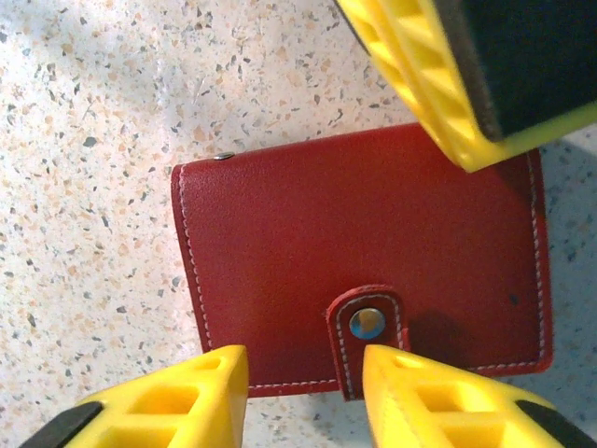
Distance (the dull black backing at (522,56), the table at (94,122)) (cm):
13.3
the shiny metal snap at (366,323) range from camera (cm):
10.4
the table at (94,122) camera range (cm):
12.9
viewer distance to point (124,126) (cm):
12.8
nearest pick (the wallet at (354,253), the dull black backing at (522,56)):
dull black backing
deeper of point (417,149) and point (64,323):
point (64,323)
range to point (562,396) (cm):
12.1
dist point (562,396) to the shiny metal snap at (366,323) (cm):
7.7
